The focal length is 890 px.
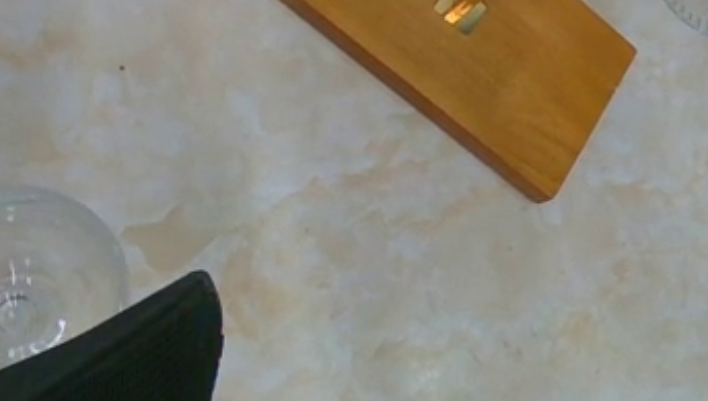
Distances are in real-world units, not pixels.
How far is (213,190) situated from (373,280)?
94 millimetres

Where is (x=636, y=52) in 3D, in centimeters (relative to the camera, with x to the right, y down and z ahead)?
(18.5, -9.7, 55.9)

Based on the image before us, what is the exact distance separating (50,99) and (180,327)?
340mm

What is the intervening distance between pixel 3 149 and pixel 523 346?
0.282 metres

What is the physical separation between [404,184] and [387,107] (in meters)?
0.044

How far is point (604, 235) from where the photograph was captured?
52.4 cm

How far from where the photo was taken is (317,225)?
1.548ft

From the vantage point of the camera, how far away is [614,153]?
0.539 metres

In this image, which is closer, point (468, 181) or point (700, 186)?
point (468, 181)

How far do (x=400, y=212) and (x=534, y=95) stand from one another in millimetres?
104

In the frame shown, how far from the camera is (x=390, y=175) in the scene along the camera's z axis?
1.607 feet

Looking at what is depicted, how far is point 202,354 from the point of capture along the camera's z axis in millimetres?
143

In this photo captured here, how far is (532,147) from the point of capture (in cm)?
49.7

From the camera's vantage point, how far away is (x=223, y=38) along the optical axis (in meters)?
0.475

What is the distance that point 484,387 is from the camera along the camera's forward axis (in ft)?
1.583

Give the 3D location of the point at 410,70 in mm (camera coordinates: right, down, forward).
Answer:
(32, -71, 483)

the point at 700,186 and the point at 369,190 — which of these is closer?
the point at 369,190

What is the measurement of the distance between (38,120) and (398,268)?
0.625 ft

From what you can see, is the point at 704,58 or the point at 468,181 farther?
the point at 704,58

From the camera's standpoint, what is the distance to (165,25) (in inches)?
18.41

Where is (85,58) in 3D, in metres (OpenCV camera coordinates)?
(-0.128, -0.069, 0.453)

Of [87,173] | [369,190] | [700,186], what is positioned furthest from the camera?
[700,186]

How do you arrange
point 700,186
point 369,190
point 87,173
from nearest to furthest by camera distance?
point 87,173
point 369,190
point 700,186
